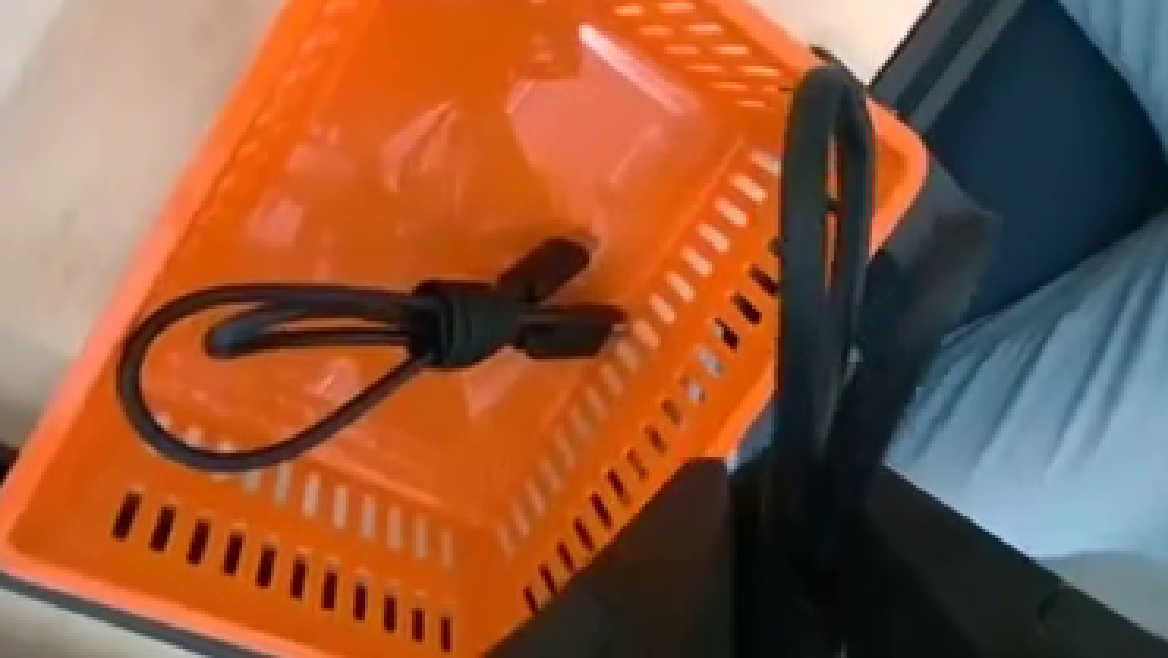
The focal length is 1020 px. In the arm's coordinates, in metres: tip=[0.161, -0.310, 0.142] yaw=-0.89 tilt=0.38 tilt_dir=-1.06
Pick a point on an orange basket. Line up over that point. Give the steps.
Orange basket: pixel (517, 83)
Going straight down, the gripper lands at: (508, 181)
Error right in the image ≈ 0.003 m
Error up in the image ≈ 0.022 m
Image right, in the arm's axes = (cos(yaw), sin(yaw)) = (cos(-0.89), sin(-0.89)) = (0.629, -0.777)
Image up, in the arm's axes = (-sin(yaw), cos(yaw)) = (0.777, 0.629)
Move = error right * image right + error up * image up = 0.003 * (0.629, -0.777) + 0.022 * (0.777, 0.629) = (0.019, 0.012) m
Goal = tip + move = (0.161, -0.310) + (0.019, 0.012) = (0.180, -0.298) m
Length of the move = sqrt(0.019^2 + 0.012^2) = 0.022 m
Lined up before moving (within 0.02 m)? 0.022 >= 0.02, so no
